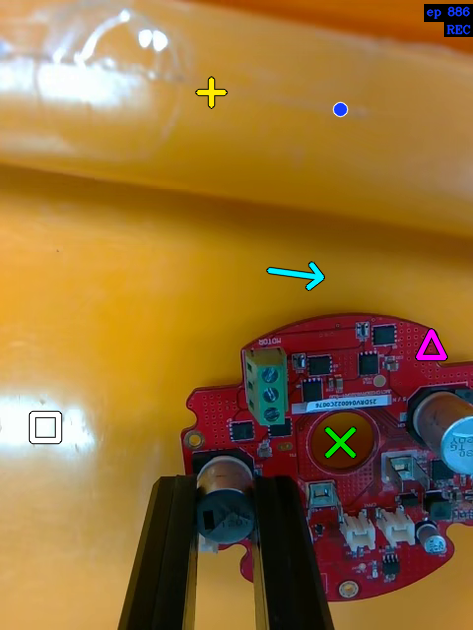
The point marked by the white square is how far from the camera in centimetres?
12.1

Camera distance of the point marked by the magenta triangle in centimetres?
11.0

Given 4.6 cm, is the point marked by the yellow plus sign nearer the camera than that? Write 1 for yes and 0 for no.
0

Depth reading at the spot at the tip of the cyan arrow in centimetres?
10.8

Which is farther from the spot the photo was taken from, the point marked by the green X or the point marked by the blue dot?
point marked by the green X

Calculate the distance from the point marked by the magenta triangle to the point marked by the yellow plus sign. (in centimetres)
9.0

